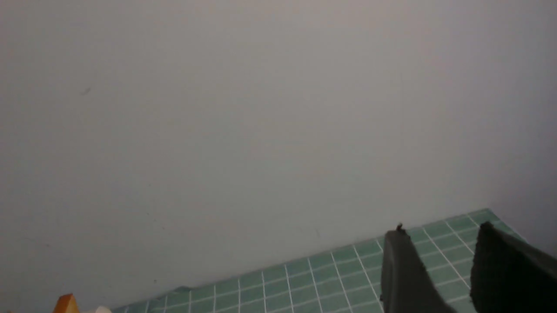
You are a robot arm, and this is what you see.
How far off is point (145, 299) from whoever took this picture? Give it in cm. A rough figure will do. Format: JSON
Answer: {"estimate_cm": 81}
Length of the straight line joining point (145, 299) and point (25, 282)? Give it in cm. A rough figure will do. Format: JSON
Answer: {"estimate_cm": 22}
distance from camera to point (25, 282)? Give it in cm. A rough figure will do. Format: JSON
Answer: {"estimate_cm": 76}
Please tell me the depth of point (149, 280) as seen from the camera. Give it in cm. A rough figure will do. Format: JSON
Answer: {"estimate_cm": 79}
Estimate, in the real 3D scene, the distance from point (149, 280) to point (499, 65). Give it in cm. A rough figure will do. Format: JSON
Answer: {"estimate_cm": 76}
